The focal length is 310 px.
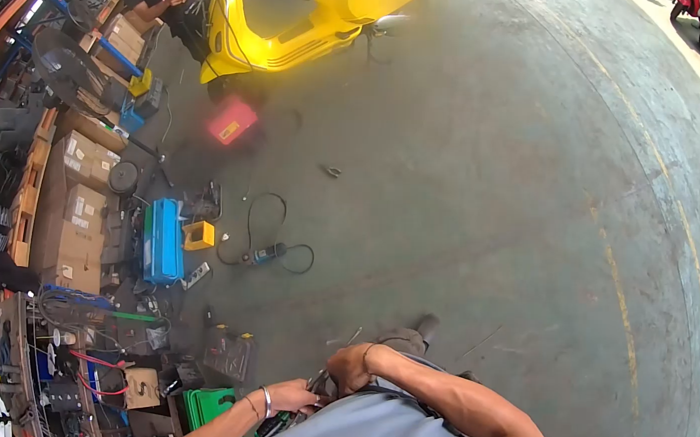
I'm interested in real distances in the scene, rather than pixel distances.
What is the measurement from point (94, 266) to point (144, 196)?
0.766 metres

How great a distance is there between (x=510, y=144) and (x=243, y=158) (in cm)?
165.7

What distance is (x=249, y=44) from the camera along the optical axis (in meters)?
1.450

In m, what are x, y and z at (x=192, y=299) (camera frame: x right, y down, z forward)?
(-1.014, 0.527, 1.766)

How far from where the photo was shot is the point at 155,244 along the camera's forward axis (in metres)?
1.751

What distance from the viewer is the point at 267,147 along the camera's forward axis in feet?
6.202

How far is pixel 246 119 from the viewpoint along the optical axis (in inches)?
74.77

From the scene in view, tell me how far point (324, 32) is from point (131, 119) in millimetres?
2181

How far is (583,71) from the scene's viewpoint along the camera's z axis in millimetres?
1616

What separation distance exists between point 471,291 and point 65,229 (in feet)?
9.141

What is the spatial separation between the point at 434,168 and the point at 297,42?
3.671ft

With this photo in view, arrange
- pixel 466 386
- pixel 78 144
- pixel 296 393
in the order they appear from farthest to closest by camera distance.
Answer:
pixel 78 144 → pixel 296 393 → pixel 466 386

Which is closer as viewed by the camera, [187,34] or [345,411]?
[345,411]

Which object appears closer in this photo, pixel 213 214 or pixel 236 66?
pixel 236 66

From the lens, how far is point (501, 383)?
1.235 metres

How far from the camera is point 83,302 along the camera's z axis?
1081 millimetres

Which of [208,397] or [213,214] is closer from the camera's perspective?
[208,397]

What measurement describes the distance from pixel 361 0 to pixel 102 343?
106.46 inches

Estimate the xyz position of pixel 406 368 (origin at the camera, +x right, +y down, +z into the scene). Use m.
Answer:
(0.081, 0.207, 0.388)

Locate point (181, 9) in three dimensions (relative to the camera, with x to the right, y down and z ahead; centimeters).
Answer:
(-87.7, -113.2, 117.9)

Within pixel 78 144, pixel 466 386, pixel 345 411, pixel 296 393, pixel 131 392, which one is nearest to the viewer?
pixel 345 411

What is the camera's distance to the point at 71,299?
102.1cm

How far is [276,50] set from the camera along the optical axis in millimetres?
1672
